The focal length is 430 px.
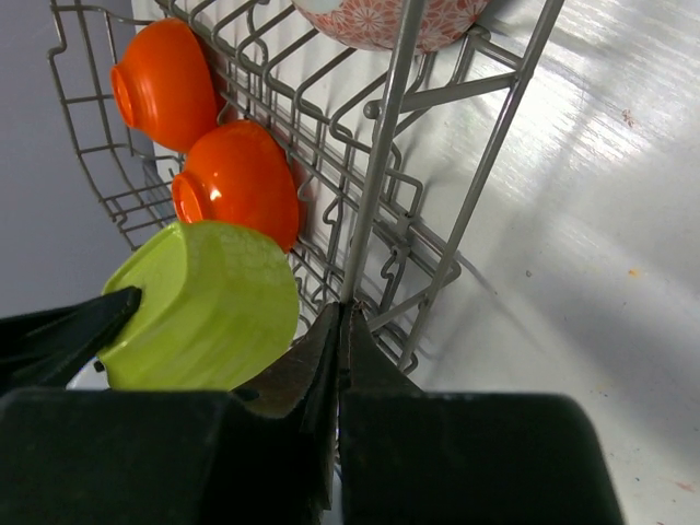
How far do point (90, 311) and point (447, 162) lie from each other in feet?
0.584

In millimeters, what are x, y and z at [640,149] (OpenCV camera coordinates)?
(94, -37, 142)

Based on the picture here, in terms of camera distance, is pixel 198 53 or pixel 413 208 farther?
pixel 198 53

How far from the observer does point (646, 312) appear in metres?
0.159

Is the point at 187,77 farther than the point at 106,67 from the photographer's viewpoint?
No

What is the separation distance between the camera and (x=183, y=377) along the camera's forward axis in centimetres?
17.2

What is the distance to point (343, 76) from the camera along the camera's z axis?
0.783 ft

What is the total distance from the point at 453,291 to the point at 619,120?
4.58 inches

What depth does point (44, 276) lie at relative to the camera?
2.133 ft

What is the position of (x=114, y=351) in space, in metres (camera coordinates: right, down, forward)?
(-0.100, 0.038, 0.175)

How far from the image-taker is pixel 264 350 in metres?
0.185

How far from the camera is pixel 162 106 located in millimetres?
331

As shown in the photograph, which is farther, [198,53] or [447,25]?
[198,53]

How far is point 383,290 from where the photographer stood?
0.920 ft

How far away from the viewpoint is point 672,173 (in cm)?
13.7

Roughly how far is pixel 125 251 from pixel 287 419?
782 mm

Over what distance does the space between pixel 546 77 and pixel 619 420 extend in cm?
14.6

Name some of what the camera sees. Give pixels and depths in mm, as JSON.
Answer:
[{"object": "dish rack", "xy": [375, 174], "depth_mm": 107}]
